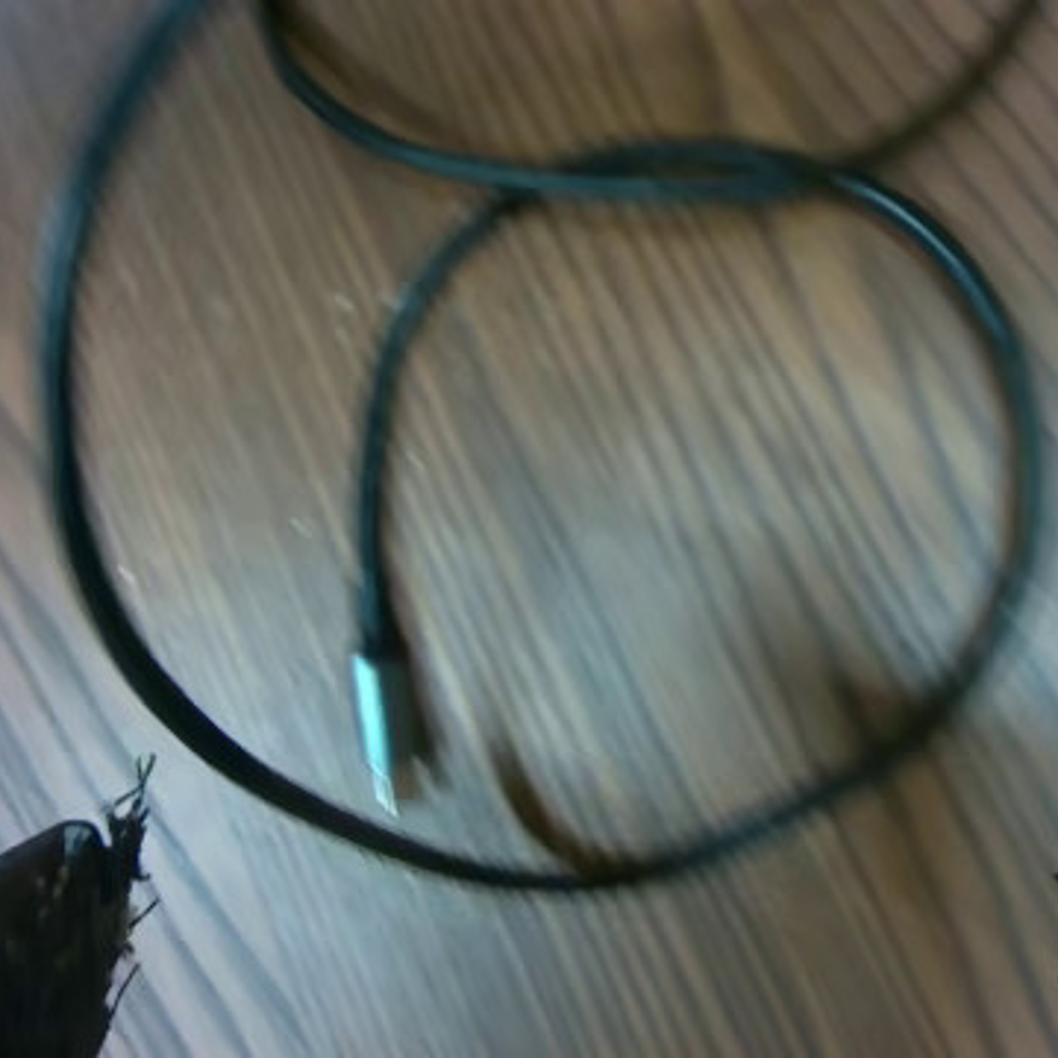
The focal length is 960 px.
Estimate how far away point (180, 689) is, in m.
0.196
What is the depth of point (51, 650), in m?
0.203
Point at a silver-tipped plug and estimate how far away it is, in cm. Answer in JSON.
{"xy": [392, 721], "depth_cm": 18.3}
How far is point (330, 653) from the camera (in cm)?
19.0
